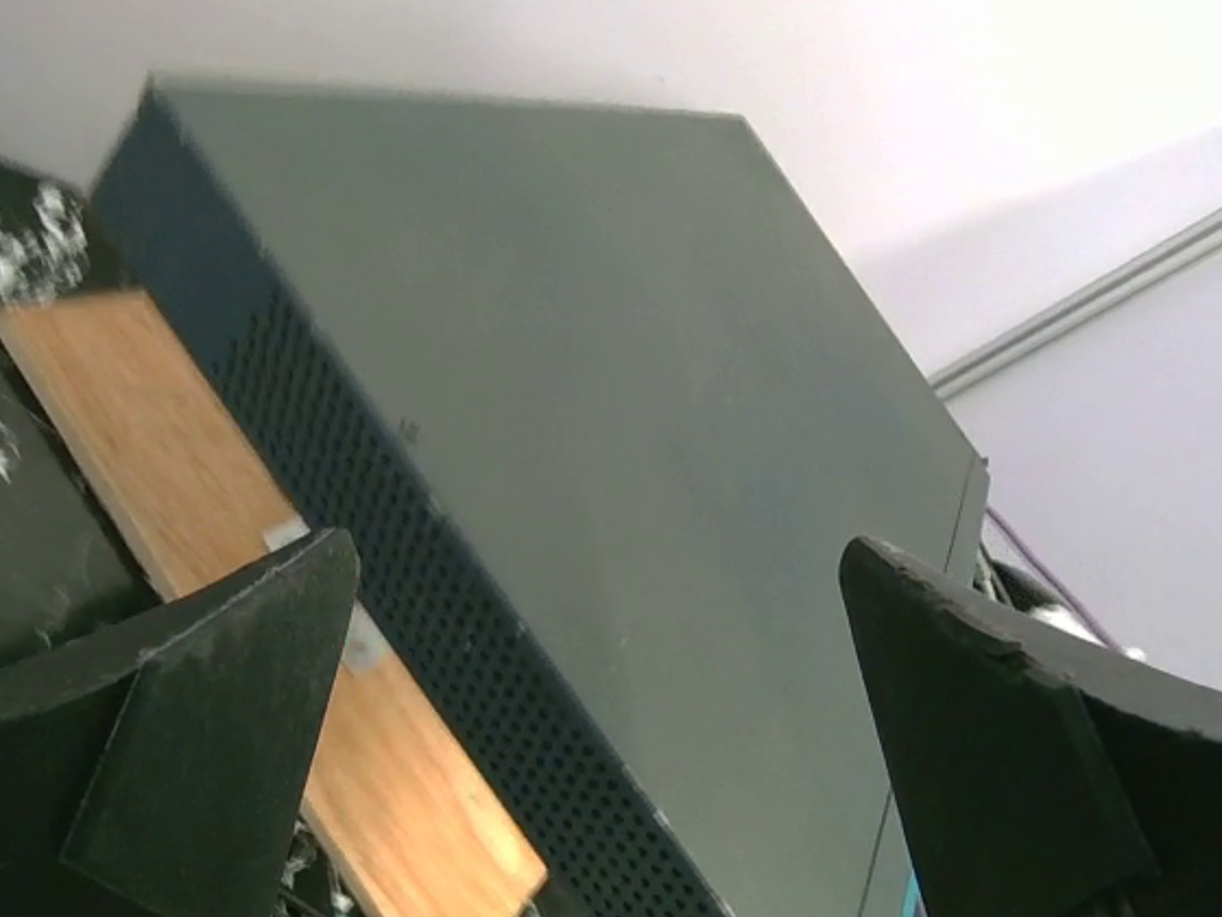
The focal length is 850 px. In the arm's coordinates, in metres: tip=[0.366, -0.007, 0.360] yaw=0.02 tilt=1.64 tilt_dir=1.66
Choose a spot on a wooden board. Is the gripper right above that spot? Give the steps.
Wooden board: pixel (428, 854)
Where the gripper would land: (445, 655)
Error right in the image ~ 0.196 m
Error up in the image ~ 0.089 m (measured in the arm's xy plane; from this camera angle, the point appears below the landing spot)
Image right, in the arm's axes = (cos(yaw), sin(yaw)) = (cos(0.02), sin(0.02)) = (1.000, 0.020)
Image up, in the arm's axes = (-sin(yaw), cos(yaw)) = (-0.020, 1.000)
Move = error right * image right + error up * image up = 0.196 * (1.000, 0.020) + 0.089 * (-0.020, 1.000) = (0.194, 0.093) m
Target = tip + move = (0.366, -0.007) + (0.194, 0.093) = (0.560, 0.086) m
Length of the move = sqrt(0.194**2 + 0.093**2) = 0.215 m
Lined up (within 0.02 m)? 0.215 >= 0.02, so no
